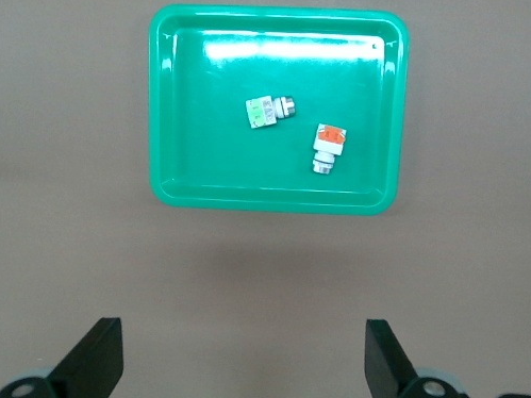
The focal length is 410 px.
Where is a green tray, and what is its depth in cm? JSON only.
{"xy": [219, 56], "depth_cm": 55.5}
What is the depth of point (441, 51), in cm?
54.6
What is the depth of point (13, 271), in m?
0.613
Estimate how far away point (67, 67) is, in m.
0.564
